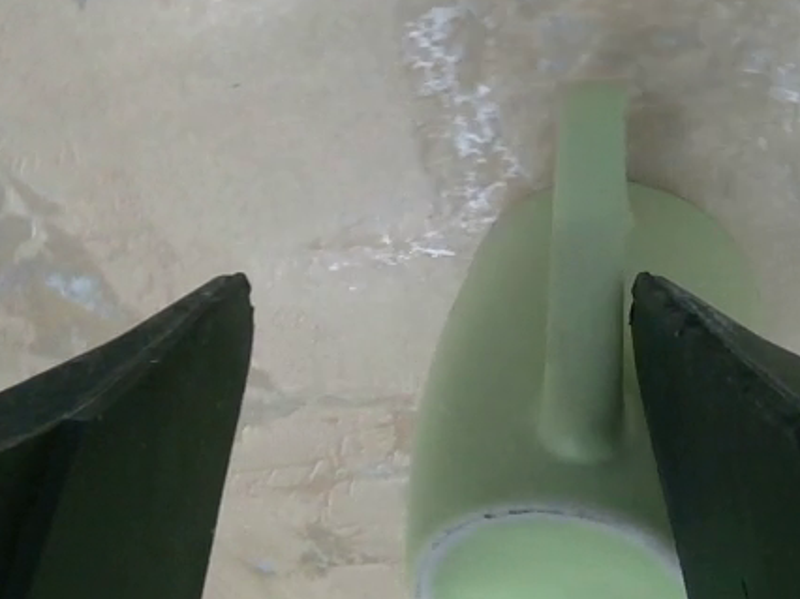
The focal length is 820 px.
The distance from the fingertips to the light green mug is 1.4 inches.
